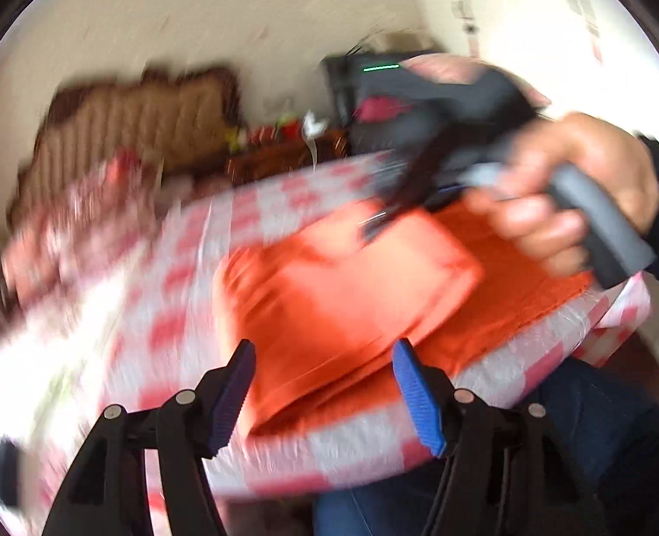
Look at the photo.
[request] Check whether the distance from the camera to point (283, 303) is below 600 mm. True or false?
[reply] True
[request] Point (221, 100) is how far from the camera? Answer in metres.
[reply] 1.234 m or so.
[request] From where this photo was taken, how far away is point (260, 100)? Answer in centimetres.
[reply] The camera is 136.5 cm from point (260, 100).
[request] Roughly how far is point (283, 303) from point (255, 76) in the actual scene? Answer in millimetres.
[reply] approx 1599 mm
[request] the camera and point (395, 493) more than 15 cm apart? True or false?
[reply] True
